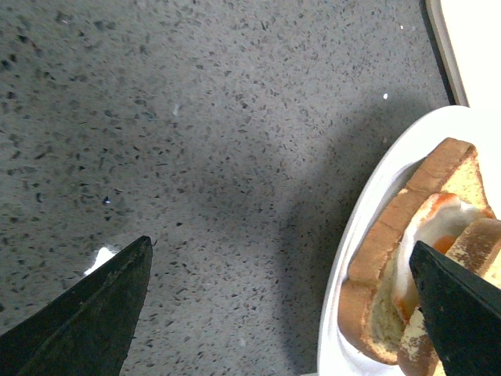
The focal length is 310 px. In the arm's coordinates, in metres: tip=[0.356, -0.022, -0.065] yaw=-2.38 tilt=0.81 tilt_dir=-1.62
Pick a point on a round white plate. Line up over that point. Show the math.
Round white plate: at (475, 127)
Spot straight below the gripper: (213, 233)
Gap right in the image ≈ 0.168 m
Gap up in the image ≈ 0.065 m
Image right, in the arm's axes = (cos(yaw), sin(yaw)) = (cos(-2.38), sin(-2.38)) = (-0.724, -0.690)
Image up, in the arm's axes = (-sin(yaw), cos(yaw)) = (0.690, -0.724)
Move = gap right × image right + gap up × image up = 0.168 × (-0.724, -0.690) + 0.065 × (0.690, -0.724) = (-0.077, -0.163) m
New position = tip + move = (0.356, -0.022) + (-0.077, -0.163) = (0.279, -0.185) m
Length of the move = √((-0.077)² + (-0.163)²) = 0.180 m
Lined up to begin with (within 0.02 m)? 0.180 ≥ 0.02, so no
